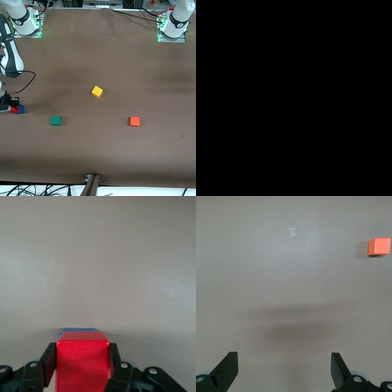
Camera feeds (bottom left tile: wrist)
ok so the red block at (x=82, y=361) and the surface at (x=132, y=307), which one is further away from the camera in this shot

The surface at (x=132, y=307).

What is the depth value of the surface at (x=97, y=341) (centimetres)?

14.8 cm.

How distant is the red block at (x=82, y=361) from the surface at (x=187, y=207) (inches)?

11.5 in.

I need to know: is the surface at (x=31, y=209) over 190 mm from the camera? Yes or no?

Yes.

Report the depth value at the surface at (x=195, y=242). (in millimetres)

264 mm.

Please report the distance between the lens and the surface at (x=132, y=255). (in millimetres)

254 mm.

